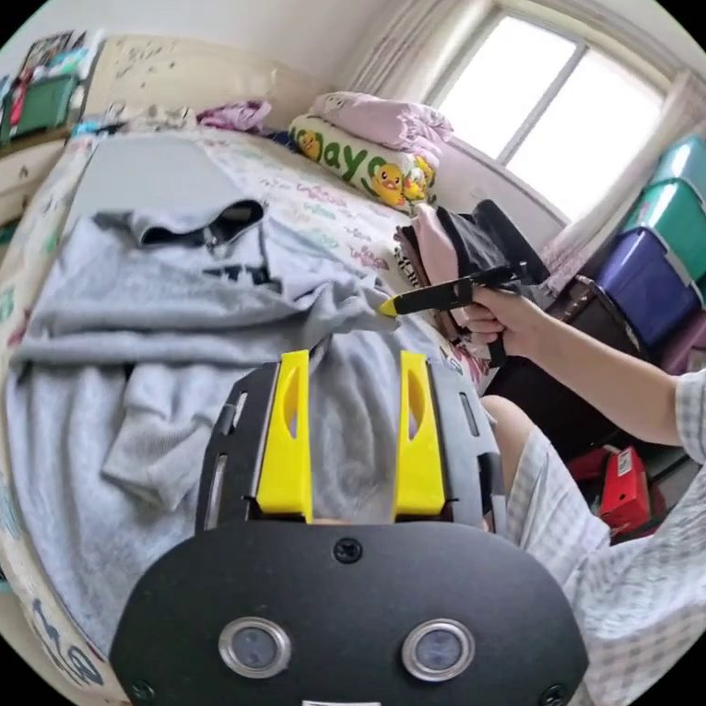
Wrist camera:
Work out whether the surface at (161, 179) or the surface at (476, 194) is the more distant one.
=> the surface at (476, 194)
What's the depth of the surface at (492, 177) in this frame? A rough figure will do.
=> 1.40 meters
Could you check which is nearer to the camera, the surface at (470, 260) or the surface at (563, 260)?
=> the surface at (470, 260)
